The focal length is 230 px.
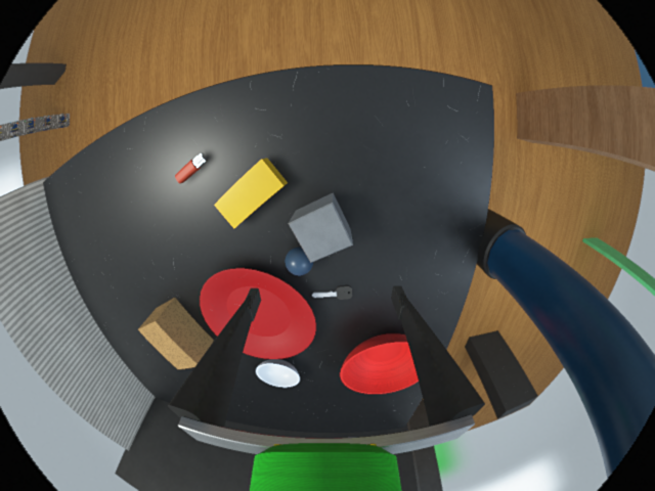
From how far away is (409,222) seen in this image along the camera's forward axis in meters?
0.265

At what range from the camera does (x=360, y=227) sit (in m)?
0.270

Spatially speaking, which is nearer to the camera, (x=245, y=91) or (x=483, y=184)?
(x=245, y=91)

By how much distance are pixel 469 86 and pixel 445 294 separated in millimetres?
292

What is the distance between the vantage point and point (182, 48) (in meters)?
0.744

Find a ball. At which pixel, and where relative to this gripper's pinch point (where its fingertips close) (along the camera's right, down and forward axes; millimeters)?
[298,262], offset (-32, -18, 86)

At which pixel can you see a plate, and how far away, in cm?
[274, 318], 33.2 cm

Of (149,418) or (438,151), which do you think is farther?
(149,418)

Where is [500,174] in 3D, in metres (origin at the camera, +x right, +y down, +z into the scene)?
(1.008, -0.413, 1.003)

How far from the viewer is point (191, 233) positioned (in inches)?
11.04

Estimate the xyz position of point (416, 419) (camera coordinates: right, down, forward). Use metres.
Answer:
(0.643, 1.267, 1.217)

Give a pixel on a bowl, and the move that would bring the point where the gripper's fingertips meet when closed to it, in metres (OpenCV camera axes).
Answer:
(380, 365), offset (0.099, 0.186, 0.205)

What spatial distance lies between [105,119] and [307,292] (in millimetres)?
1912

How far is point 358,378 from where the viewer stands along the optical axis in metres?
0.358

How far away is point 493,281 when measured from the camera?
51.40 inches

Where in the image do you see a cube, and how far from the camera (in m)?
(321,228), 0.220 m

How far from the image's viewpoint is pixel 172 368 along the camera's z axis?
450mm

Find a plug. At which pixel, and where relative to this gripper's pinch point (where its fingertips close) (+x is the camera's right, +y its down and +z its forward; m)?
(190, 168), offset (-0.163, -0.131, 0.059)

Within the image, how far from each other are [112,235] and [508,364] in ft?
7.238

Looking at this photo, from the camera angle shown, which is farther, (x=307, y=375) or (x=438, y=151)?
(x=307, y=375)

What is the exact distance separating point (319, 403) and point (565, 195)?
2028 millimetres

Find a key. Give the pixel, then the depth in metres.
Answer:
(338, 293), 0.307 metres

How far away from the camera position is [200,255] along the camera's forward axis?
0.966 ft
